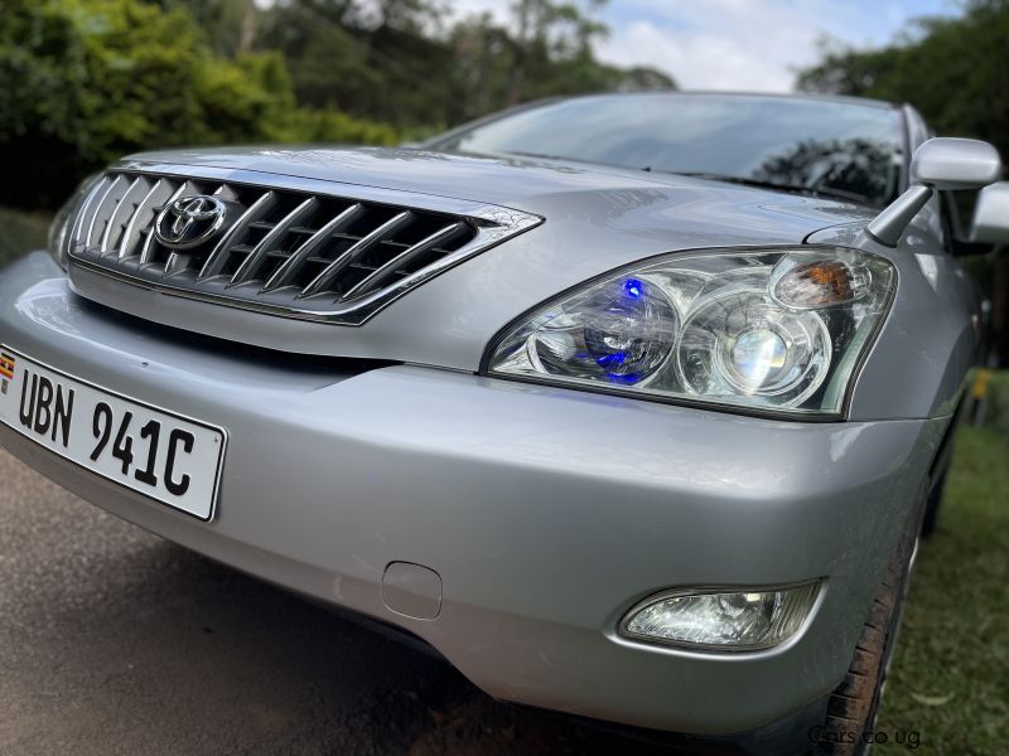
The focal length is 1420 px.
Can you tell if the windshield is closer to the camera than the chrome grille? Reply YES or NO.
NO
The fog light housing at (723, 618) and the chrome grille at (280, 246): distance? Answer in a sentence.
They're about 3 feet apart.
distance camera the side mirror at (936, 177)
Tell me briefly.
Estimated at 7 feet.
